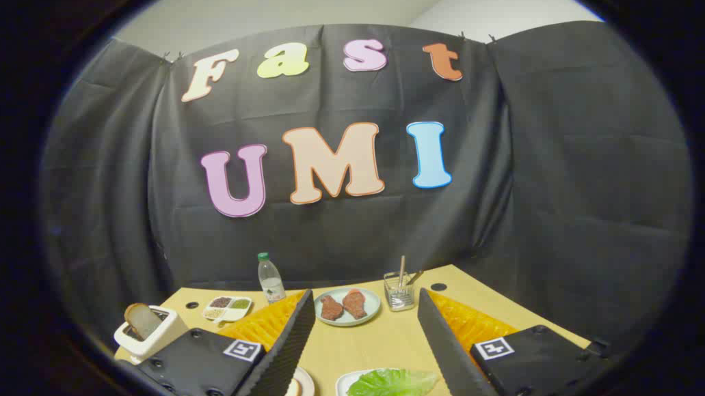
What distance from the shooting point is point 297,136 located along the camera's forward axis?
2.651 feet

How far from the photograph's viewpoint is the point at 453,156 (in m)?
0.859

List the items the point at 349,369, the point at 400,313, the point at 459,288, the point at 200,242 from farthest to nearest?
the point at 200,242 > the point at 459,288 > the point at 400,313 > the point at 349,369

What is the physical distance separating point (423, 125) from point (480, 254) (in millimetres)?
705

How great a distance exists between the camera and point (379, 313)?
57.3 cm

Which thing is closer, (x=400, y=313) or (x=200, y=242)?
(x=400, y=313)

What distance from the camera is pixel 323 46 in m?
0.787

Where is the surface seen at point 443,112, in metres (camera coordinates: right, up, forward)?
(0.380, 0.426, 0.844)

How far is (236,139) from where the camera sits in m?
0.790

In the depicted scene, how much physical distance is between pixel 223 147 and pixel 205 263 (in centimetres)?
56.3

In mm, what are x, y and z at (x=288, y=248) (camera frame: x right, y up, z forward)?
(-252, -219, 826)

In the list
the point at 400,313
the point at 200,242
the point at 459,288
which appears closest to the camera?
the point at 400,313

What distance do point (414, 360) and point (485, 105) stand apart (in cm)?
110.5

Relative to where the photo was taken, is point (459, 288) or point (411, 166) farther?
point (411, 166)

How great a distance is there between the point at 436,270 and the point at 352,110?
0.813 metres

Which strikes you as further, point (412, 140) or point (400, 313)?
point (412, 140)

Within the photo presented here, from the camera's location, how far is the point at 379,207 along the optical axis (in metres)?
0.853

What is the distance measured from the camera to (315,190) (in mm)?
825

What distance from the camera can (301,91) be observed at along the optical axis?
2.624 ft

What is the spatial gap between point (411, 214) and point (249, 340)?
847 millimetres

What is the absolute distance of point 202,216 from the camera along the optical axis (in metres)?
0.780

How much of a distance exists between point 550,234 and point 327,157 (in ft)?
3.110

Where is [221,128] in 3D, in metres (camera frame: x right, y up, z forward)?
(-0.551, 0.337, 0.782)
